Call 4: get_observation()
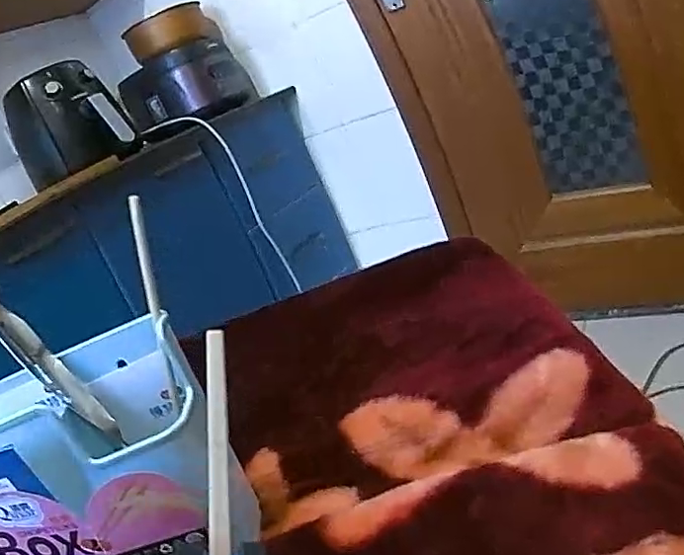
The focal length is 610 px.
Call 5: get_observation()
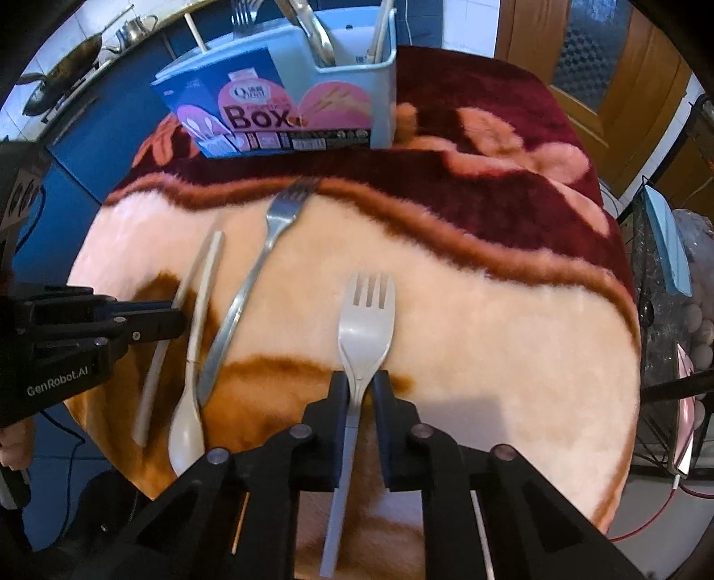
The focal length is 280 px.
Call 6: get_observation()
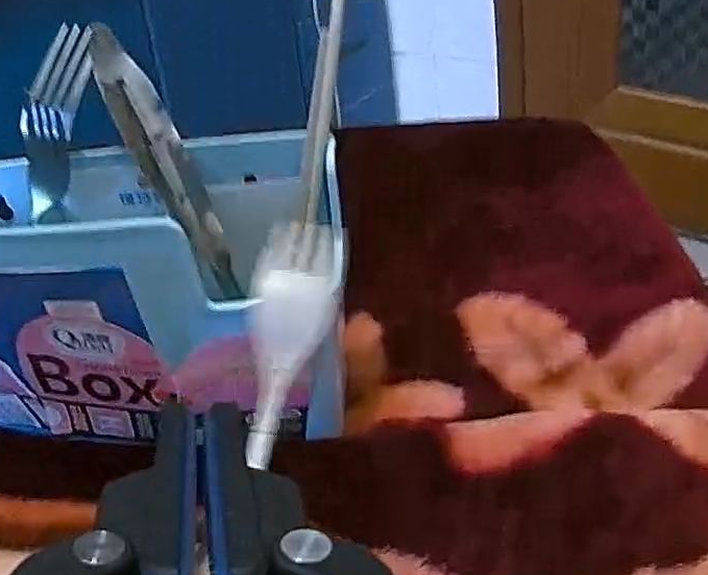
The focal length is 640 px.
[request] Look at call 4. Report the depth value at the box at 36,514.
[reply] 23.4 centimeters
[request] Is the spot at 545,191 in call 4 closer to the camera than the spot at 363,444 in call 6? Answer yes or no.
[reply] no
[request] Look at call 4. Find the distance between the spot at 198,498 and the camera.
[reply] 25.8 centimeters
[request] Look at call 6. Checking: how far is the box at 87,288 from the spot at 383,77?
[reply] 148.9 centimeters
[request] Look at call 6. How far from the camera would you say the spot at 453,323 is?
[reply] 31.5 centimeters
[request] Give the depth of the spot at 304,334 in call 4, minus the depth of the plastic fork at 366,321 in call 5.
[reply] 34.8 centimeters
